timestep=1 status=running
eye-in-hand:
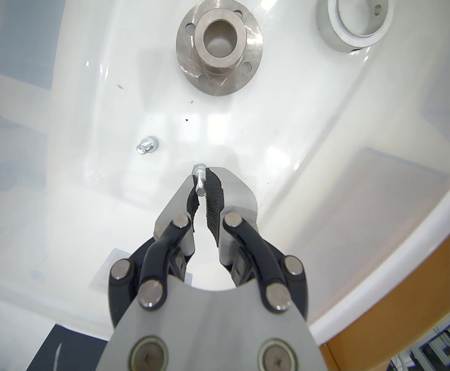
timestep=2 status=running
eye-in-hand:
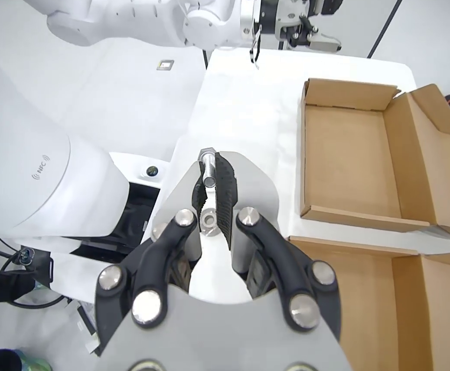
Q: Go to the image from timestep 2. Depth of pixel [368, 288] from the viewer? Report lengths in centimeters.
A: The camera is separated from pixel [368, 288] by 36.6 centimeters.
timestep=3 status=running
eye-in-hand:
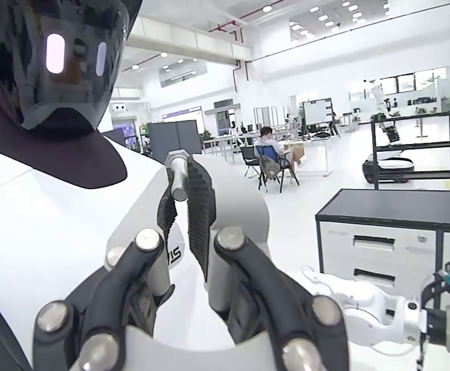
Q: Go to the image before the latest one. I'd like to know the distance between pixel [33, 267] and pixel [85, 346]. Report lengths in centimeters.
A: Pixel [33, 267] and pixel [85, 346] are 46.4 centimeters apart.
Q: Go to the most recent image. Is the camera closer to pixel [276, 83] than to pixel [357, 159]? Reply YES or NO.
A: NO
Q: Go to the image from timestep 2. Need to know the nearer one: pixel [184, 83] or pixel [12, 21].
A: Of the two, pixel [184, 83] and pixel [12, 21], the one nearest the camera is pixel [184, 83].
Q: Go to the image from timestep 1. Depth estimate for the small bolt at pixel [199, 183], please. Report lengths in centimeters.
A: Measured from the camera, the small bolt at pixel [199, 183] is 12.3 centimeters away.
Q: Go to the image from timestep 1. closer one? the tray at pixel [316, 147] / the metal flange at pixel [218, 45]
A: Out of the tray at pixel [316, 147] and the metal flange at pixel [218, 45], closest to the camera is the metal flange.
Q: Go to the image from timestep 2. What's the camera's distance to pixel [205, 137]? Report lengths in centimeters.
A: The distance from the camera to pixel [205, 137] is 50.8 centimeters.
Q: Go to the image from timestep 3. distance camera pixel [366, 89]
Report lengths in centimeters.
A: Pixel [366, 89] is at a depth of 588.4 centimeters.
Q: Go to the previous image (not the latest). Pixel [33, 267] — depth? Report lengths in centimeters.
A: Seen from the camera, pixel [33, 267] lies at a depth of 78.5 centimeters.
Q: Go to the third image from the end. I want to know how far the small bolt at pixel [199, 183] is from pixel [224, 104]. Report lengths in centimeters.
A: A straight line from the small bolt at pixel [199, 183] to pixel [224, 104] would be 6.2 centimeters long.
